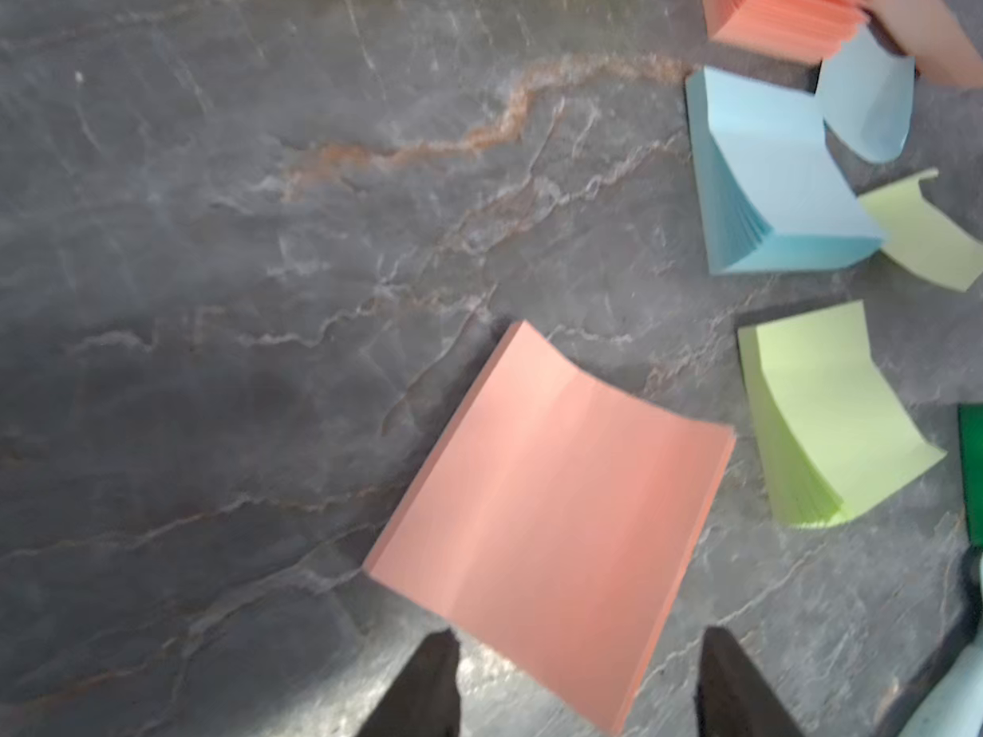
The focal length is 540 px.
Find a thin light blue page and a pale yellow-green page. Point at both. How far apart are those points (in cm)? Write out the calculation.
Thin light blue page: at (866, 88), depth ≈ 28.9 cm
Pale yellow-green page: at (929, 244), depth ≈ 28.7 cm
Gap in the image plane ≈ 8.6 cm
Depth gap = 28.9 − 28.7 = 0.2 cm
Distance = √(gap in the image plane² + depth gap²) = √(8.6² + 0.2²) = 8.6 cm
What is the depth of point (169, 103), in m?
0.13
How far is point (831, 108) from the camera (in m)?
0.27
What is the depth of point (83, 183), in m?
0.12
